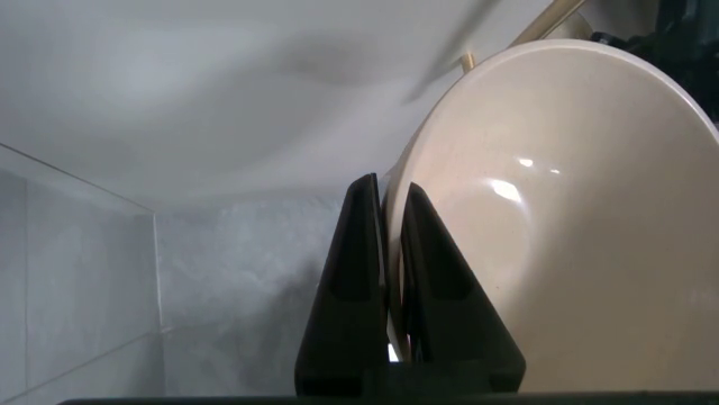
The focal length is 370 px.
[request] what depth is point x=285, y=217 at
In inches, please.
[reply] Around 29.8in.
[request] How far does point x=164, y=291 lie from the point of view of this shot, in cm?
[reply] 69.0cm.
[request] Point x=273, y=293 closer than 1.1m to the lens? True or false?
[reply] True
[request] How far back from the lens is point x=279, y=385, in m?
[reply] About 0.731m from the camera.
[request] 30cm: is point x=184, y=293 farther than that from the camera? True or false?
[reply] True
